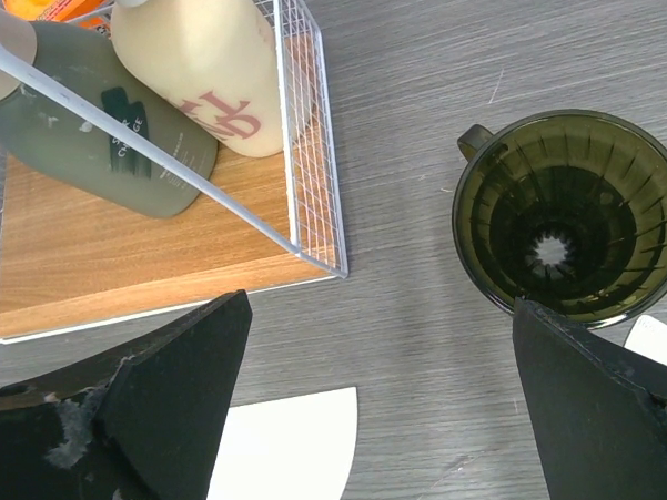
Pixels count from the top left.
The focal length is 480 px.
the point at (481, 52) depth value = 33.0 centimeters
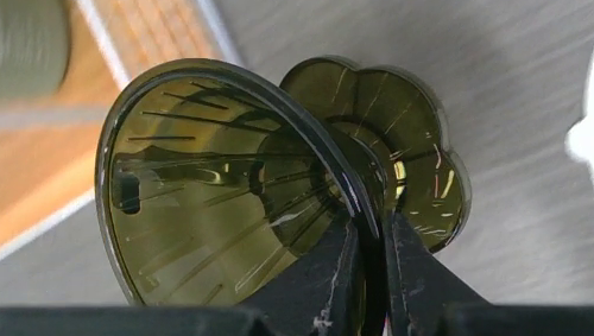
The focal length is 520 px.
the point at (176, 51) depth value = 30.6 centimeters
